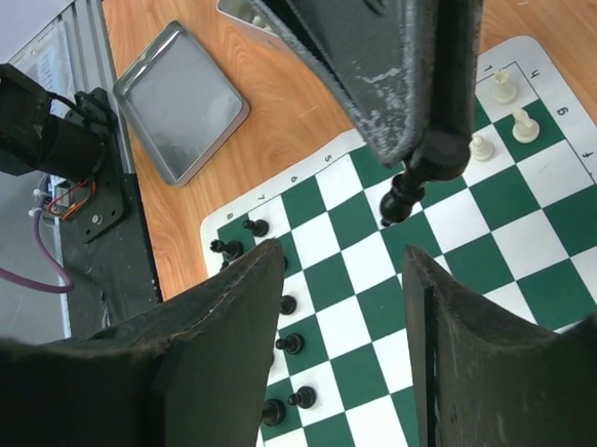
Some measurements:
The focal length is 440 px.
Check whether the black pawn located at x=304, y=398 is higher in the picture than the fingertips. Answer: No.
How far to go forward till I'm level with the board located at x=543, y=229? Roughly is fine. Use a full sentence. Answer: The along-axis distance from the fingertips to the board located at x=543, y=229 works out to 4 inches.
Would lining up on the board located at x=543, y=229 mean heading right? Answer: yes
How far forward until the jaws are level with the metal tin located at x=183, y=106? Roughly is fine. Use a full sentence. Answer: Moving straight along its axis, the tool tip reaches the level of the metal tin located at x=183, y=106 after 12 inches.
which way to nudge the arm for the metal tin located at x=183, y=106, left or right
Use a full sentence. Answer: With respect to the fingers, the metal tin located at x=183, y=106 is located on the left.
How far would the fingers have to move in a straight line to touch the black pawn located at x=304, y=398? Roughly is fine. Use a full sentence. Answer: The distance from the fingertips to the black pawn located at x=304, y=398 is 9 inches.
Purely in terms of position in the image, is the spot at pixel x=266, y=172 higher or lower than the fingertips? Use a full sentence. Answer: In the image, the spot at pixel x=266, y=172 appears higher than the fingertips.
